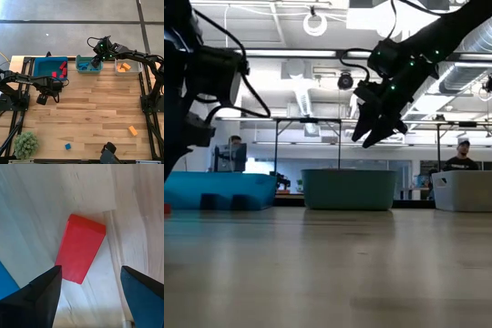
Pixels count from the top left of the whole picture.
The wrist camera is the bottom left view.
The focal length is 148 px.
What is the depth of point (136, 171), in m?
0.10
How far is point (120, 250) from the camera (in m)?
0.13
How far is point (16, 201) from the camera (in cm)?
12.0
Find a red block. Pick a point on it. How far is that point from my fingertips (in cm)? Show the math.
Where the fingertips would meet: pixel (94, 273), depth ≈ 11.0 cm
Red block: pixel (80, 248), depth ≈ 11.9 cm
Forward = object depth − fingertip depth = 11.9 − 11.0 = 0.9 cm
Right of the fingertips ≈ -1.0 cm
Down from the fingertips ≈ -1.8 cm
Straight-line distance = √(forward² + right² + down²) = √(0.9² + (-1.0)² + (-1.8)²) = 2.2 cm
